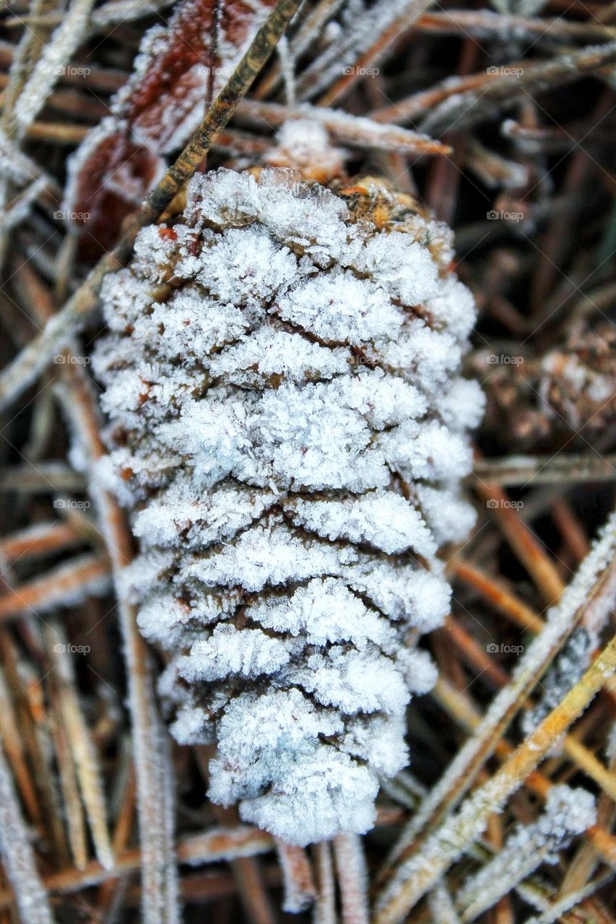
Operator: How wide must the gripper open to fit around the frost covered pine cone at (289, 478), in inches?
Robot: Approximately 1.1 in.
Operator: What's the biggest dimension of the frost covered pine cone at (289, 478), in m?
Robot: Approximately 0.049 m.
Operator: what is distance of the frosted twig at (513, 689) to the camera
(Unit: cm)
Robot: Approximately 9.1 cm.
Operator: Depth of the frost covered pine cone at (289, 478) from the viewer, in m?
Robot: Approximately 0.077 m.
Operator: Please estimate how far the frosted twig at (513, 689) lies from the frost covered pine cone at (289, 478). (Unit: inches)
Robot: Approximately 1.2 in.
